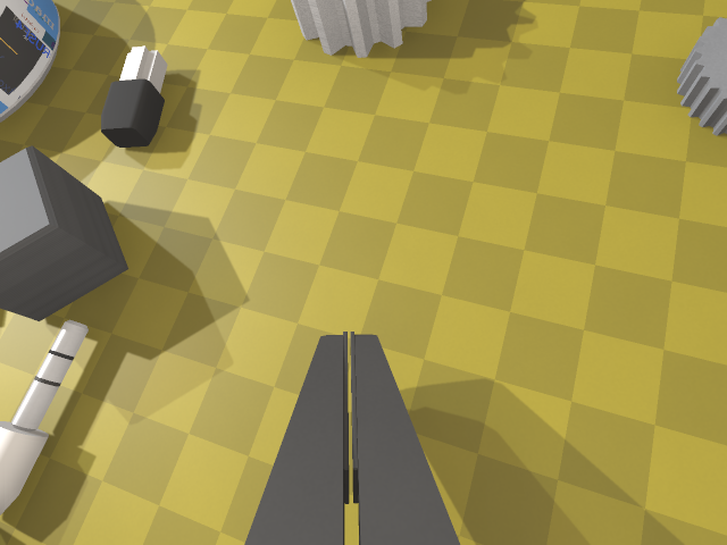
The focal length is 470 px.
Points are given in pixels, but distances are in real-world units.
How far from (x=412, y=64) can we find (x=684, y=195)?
8.9 centimetres

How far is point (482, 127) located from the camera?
14.3 centimetres

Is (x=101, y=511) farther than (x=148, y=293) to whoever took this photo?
No

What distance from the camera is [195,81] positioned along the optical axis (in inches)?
6.69

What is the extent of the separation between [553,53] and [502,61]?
1.6 centimetres

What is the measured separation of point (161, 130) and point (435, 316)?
115 mm

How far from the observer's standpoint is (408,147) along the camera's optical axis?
144mm

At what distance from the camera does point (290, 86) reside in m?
0.16

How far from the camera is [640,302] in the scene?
0.382 ft

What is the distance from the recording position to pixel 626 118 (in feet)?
0.45

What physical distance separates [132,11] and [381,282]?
157 millimetres

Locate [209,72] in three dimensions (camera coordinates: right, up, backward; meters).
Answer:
(-0.056, 0.072, -0.171)

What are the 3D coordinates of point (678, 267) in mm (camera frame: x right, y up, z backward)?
(79, 1, -118)

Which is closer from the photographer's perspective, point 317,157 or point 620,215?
point 620,215

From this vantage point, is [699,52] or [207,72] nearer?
[699,52]

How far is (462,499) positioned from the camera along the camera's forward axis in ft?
0.35

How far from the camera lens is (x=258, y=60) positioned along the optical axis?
16.9 cm
